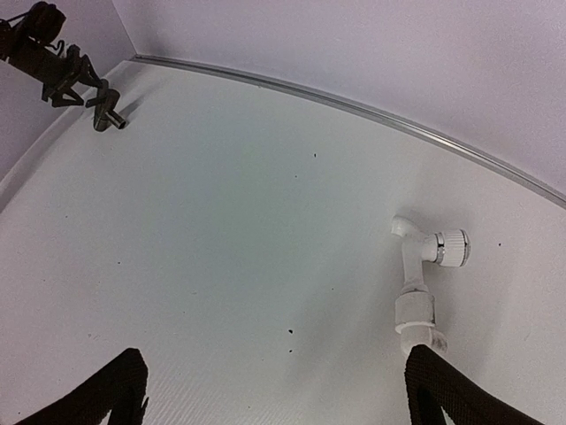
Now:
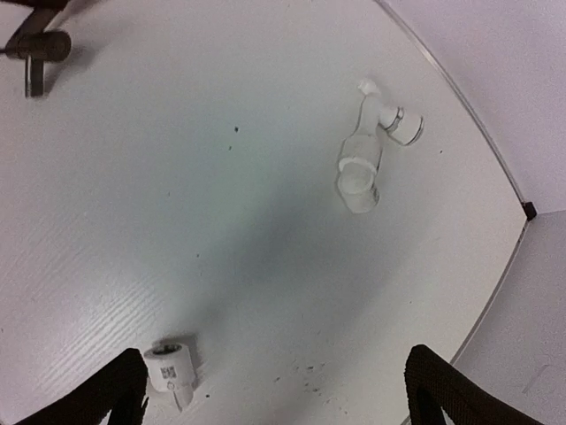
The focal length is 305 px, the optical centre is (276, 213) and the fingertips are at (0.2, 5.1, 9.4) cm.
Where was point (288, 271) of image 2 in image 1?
out of view
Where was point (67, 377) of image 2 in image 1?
out of view
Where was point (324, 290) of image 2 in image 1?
out of view
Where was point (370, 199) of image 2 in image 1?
[438, 350]
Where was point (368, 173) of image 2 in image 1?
[425, 330]
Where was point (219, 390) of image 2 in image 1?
out of view
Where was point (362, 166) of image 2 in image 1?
[417, 326]
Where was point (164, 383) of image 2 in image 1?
out of view
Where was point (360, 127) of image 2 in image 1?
[405, 279]
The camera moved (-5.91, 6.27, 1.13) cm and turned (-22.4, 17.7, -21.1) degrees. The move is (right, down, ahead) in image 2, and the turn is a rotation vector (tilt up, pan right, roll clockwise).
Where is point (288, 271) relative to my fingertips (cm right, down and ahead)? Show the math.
In image 1: out of view, so can't triangulate
Depth by eye ≈ 27.3 cm
Right of the camera = (x - centre x) × depth / focal length = (288 - 276) × 27.3 / 305 = 1.1 cm
Down from the camera = (y - centre y) × depth / focal length = (271 - 213) × 27.3 / 305 = 5.2 cm
From the fingertips = (right, down, depth) - fingertips = (1.1, 5.2, 27.3) - (0.2, 5.1, 9.4) = (0.9, 0.1, 17.9) cm
If I closed now, would that point be between the fingertips? no
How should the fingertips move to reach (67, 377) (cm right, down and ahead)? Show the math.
In image 1: out of view, so can't triangulate
Depth by eye ≈ 20.4 cm
Right of the camera ≈ -19.0 cm
Down from the camera ≈ 14.9 cm
From the fingertips = (right, down, depth) - fingertips = (-19.0, 14.9, 20.4) - (0.2, 5.1, 9.4) = (-19.2, 9.8, 11.0) cm
If I closed now, would that point be between the fingertips? no
